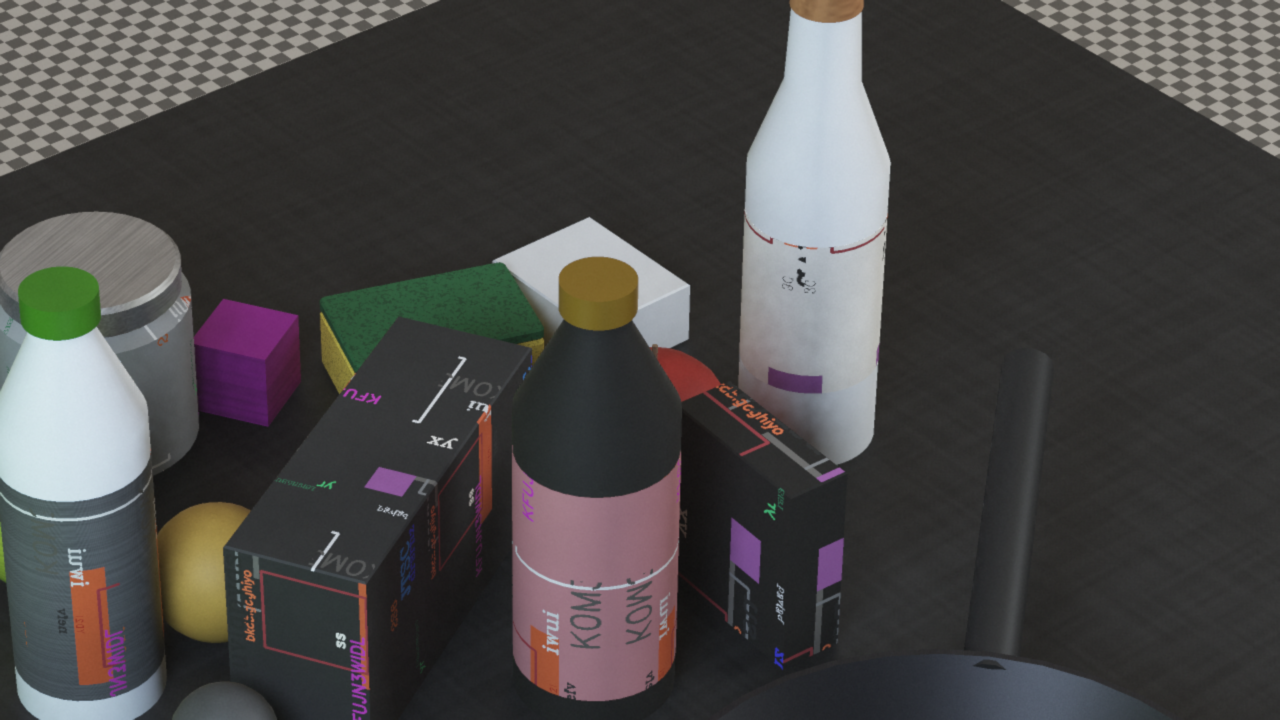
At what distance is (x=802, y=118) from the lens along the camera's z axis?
160.9cm

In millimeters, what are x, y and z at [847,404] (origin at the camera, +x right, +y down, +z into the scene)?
(89, 19, 1683)

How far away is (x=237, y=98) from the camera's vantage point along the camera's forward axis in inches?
76.13

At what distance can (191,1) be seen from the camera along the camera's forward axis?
11.413ft

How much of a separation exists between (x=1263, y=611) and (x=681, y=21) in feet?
1.72

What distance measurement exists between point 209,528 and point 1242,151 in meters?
0.60

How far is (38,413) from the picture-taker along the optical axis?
4.825 ft

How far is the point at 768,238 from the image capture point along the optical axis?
5.371 ft

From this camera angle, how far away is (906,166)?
1893 mm

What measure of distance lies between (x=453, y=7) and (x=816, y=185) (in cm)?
44.1

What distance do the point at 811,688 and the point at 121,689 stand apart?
27.1 cm

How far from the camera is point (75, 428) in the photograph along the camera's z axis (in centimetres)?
147.1

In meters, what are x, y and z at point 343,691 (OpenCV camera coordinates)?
(-0.115, 0.128, 1.523)

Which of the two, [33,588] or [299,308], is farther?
[299,308]

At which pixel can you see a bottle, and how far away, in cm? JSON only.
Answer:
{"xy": [78, 513], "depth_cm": 148.8}

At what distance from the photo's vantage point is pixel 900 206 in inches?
73.42

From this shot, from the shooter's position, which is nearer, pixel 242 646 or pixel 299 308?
pixel 242 646

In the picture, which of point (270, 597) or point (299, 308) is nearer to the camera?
point (270, 597)
